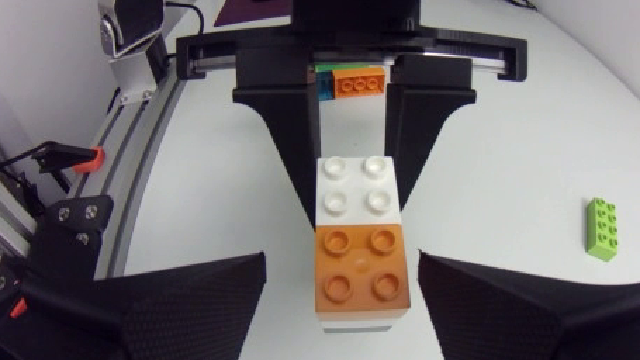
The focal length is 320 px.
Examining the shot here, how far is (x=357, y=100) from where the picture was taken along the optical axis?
383 millimetres

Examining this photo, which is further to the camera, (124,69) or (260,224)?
(124,69)

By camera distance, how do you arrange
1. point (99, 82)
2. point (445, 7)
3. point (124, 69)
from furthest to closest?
1. point (99, 82)
2. point (445, 7)
3. point (124, 69)

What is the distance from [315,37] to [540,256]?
260 millimetres

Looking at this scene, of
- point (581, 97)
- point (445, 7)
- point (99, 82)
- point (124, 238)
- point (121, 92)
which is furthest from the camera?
point (99, 82)

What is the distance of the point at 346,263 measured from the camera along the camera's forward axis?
0.346ft

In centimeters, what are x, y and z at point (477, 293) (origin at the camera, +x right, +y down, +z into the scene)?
(3.8, 2.8, 6.8)

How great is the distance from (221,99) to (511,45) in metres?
0.364

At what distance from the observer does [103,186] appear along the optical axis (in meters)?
0.262

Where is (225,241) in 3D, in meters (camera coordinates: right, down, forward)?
(-0.082, 0.052, 0.265)

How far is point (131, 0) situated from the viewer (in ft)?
0.913

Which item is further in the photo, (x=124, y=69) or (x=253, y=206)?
(x=124, y=69)

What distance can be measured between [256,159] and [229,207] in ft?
0.204

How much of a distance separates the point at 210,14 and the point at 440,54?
2.306ft

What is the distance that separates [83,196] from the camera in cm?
25.5

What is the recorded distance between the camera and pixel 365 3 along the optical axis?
10.3cm

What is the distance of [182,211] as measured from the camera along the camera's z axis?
0.287 metres

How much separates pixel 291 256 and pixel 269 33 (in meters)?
0.180

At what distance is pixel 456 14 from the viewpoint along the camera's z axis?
601mm

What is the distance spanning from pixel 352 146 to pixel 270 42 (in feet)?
0.720

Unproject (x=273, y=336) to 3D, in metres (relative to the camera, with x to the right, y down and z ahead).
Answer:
(-0.035, 0.112, 0.210)

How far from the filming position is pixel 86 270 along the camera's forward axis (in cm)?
19.3

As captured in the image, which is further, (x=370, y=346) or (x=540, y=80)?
(x=540, y=80)
